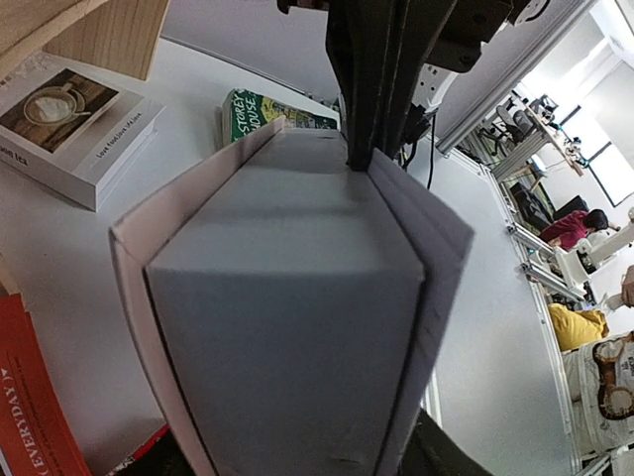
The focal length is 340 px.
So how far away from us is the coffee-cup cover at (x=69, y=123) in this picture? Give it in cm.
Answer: 29.5 cm from the camera.
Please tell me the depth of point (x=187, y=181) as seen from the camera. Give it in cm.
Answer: Looks like 6.4 cm.
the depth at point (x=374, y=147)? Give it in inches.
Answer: Roughly 3.8 in.
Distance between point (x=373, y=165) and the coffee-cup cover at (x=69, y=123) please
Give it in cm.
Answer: Around 36.1 cm, point to point.
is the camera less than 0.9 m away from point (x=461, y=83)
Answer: yes
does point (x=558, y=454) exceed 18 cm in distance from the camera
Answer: yes
